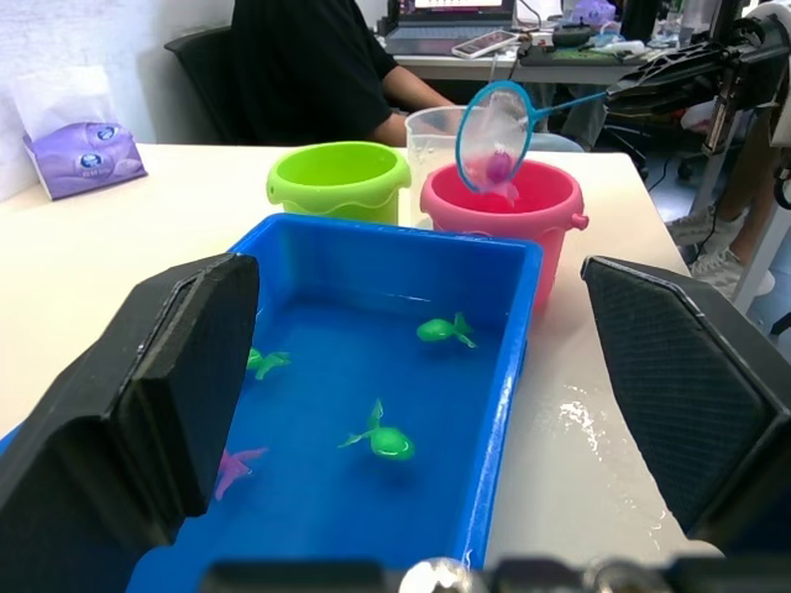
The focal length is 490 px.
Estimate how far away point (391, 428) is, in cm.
26.0
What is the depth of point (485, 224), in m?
0.321
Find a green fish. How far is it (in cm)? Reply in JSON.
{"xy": [435, 330], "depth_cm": 33.0}
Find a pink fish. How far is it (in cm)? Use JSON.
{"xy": [231, 470], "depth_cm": 25.7}
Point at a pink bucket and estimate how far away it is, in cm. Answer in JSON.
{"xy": [473, 213], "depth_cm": 32.4}
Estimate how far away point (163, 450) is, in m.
0.063
